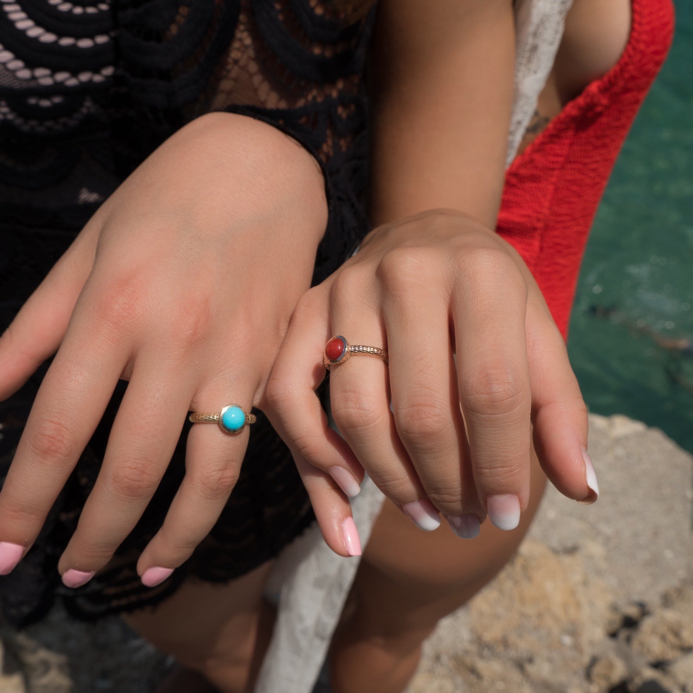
### What is the depth value of the turquoise ring at (226, 418)?
269 mm

### Please, the length of the turquoise ring at (226, 418)?
20 mm

